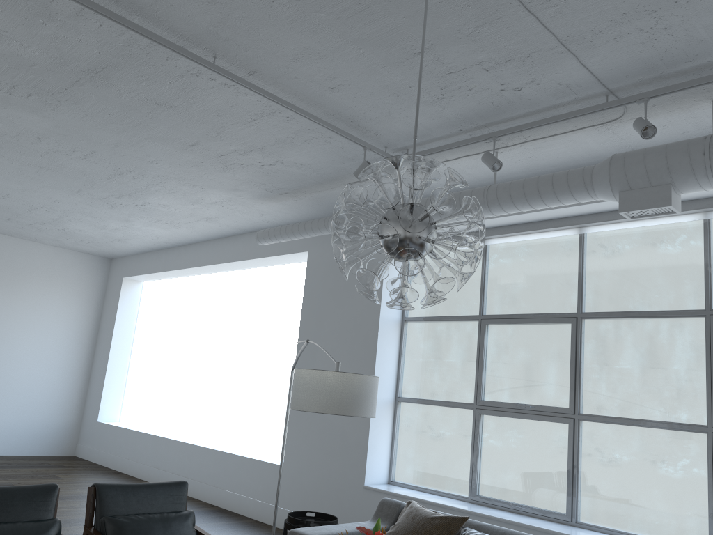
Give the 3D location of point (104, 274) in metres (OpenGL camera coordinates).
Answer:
(-4.25, -0.12, -10.40)

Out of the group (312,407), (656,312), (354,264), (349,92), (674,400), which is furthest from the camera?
(674,400)

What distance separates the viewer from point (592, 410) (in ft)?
58.0

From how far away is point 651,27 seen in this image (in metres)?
2.97

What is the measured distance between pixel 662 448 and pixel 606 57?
17639mm

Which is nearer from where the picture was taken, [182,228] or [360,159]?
[360,159]

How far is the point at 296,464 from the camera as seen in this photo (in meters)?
6.22

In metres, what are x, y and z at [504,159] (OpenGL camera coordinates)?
(1.12, 0.82, -4.68)

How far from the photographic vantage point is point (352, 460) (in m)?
5.71

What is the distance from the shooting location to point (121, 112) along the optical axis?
454cm

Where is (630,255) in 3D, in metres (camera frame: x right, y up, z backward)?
(8.75, 0.39, -19.72)

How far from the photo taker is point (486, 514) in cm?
464

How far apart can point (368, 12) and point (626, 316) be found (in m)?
2.95

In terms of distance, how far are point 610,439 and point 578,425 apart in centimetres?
1446

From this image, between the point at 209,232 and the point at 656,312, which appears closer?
the point at 656,312

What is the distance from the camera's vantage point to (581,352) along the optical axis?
15.6 feet

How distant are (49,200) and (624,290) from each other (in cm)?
1700

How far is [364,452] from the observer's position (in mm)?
5628

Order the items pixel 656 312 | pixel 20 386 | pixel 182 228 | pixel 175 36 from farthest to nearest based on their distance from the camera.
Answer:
pixel 20 386 → pixel 182 228 → pixel 656 312 → pixel 175 36

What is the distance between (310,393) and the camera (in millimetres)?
2952

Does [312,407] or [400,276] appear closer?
[400,276]

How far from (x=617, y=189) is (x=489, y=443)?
13.3 meters

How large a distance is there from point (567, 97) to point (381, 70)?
113 cm
